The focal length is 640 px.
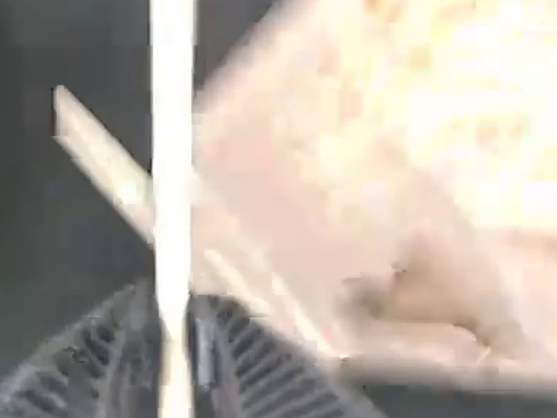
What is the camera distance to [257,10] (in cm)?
31.9

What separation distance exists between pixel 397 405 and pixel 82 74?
0.703 feet

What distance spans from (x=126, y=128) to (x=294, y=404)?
0.670 ft

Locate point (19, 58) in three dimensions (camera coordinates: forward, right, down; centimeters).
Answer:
(26.6, -11.0, -6.4)

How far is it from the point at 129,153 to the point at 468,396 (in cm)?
20.9

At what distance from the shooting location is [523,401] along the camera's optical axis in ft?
1.152

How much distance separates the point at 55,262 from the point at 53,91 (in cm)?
7.4

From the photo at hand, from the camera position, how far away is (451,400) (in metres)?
0.332

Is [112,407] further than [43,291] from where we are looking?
No

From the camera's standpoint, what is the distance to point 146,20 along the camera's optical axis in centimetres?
29.4

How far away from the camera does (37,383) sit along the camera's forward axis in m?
0.096

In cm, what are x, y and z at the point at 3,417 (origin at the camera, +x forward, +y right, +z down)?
(8.9, -3.9, 3.0)

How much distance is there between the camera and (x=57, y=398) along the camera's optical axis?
0.095 metres

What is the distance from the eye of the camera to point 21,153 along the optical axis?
259mm

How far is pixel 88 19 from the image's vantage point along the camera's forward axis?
0.282 m

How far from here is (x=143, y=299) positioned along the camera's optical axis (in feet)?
0.397

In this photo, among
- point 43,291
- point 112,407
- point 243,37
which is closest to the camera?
point 112,407

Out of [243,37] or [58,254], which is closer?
[58,254]

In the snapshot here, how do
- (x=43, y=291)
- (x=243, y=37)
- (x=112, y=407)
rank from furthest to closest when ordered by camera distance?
(x=243, y=37) > (x=43, y=291) > (x=112, y=407)

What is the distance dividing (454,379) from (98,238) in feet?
0.629

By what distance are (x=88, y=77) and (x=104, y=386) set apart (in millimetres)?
205

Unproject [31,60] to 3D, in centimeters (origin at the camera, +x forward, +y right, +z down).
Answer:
(26.8, -10.5, -6.4)
